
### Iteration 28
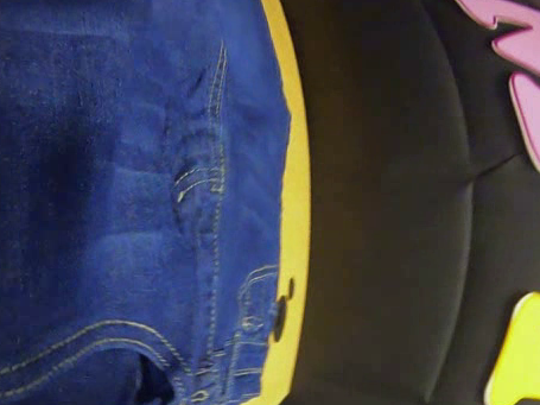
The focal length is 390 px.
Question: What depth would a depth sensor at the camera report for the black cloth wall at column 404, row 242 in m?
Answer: 0.487 metres

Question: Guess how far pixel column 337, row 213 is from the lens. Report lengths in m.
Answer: 0.532 metres

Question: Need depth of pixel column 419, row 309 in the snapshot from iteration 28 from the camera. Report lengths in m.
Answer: 0.469 metres


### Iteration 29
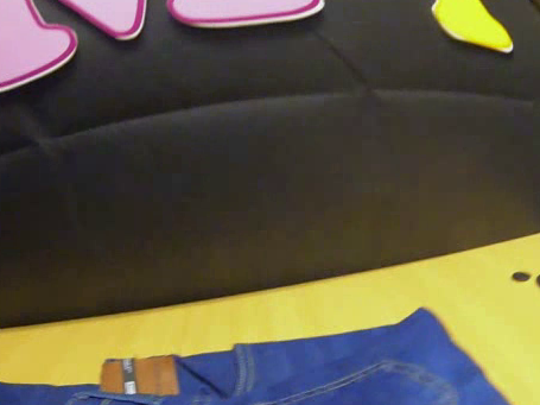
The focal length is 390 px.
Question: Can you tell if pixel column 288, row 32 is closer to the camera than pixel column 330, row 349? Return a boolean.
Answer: false

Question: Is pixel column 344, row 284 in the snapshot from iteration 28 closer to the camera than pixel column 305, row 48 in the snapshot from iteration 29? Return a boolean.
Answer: false

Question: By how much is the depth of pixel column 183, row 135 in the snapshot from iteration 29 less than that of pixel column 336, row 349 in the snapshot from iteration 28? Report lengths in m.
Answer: 0.173 metres

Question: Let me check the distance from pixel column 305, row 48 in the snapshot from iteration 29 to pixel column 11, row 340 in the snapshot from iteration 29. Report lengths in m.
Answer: 0.480 metres

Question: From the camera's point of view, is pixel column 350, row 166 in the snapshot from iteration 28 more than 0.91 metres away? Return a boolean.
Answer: false

